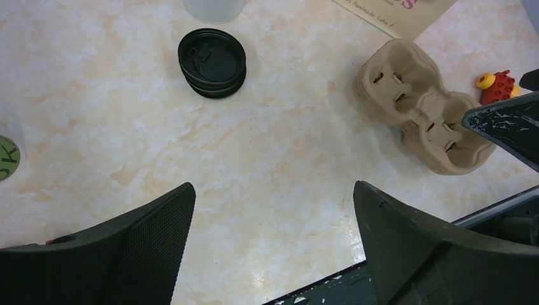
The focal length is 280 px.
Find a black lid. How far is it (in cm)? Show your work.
Pixel: (210, 50)
Edges: (212, 29), (212, 98)
Size in pixels = 98 - 29 = 69 px
Actual size ~ 9.9 cm
Depth = focal length * actual size / size in pixels = 280 * 9.9 / 69 = 40.2 cm
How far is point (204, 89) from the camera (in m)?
0.38
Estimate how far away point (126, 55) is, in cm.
42.7
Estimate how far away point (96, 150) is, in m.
0.40
